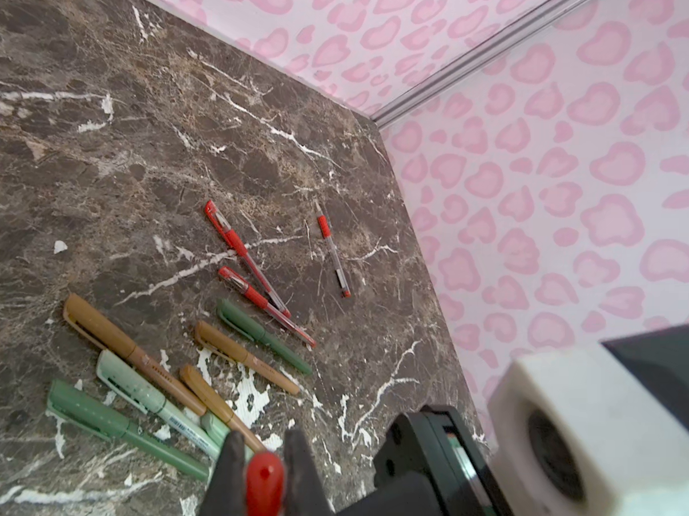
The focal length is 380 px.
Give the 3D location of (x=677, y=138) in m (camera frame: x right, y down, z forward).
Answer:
(0.523, -0.187, 0.741)

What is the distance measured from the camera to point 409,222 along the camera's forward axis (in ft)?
2.867

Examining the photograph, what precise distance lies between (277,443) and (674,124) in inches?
31.09

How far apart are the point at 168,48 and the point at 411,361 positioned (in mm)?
555

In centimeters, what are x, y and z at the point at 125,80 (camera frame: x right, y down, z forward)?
(-21.7, -16.5, 33.5)

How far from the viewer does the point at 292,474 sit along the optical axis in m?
0.079

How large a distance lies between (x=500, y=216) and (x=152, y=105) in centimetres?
72.3

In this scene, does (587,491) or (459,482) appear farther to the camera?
(459,482)

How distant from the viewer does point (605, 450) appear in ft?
0.295

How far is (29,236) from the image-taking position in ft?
0.750

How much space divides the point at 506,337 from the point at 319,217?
0.515 m

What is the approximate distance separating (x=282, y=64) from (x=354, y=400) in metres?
0.518

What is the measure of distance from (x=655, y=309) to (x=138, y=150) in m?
0.841

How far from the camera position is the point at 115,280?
27.4 centimetres

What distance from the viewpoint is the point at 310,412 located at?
42.3 cm

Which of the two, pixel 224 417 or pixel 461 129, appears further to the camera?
pixel 461 129

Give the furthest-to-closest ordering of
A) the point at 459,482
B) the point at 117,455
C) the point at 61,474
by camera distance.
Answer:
the point at 117,455, the point at 61,474, the point at 459,482

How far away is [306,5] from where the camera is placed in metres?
0.548

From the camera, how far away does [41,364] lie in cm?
21.7

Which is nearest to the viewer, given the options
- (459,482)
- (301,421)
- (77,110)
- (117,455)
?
(459,482)

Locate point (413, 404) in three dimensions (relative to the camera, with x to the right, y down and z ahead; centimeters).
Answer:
(9.3, 20.3, 62.3)

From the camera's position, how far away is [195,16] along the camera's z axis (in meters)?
0.478
